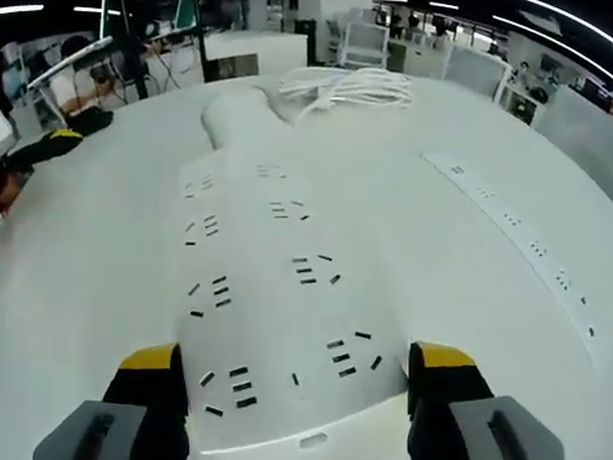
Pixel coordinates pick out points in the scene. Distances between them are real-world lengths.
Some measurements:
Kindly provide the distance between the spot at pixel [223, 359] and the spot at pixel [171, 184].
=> 7.1 inches
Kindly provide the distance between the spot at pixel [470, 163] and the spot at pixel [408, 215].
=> 6.3 inches
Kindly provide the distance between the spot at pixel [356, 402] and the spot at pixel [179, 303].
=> 3.4 inches
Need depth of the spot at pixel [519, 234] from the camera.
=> 7.3 inches
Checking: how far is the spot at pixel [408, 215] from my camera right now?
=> 7.6 inches
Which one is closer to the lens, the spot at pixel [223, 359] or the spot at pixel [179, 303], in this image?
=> The spot at pixel [223, 359]
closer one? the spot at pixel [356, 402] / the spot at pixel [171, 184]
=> The spot at pixel [356, 402]
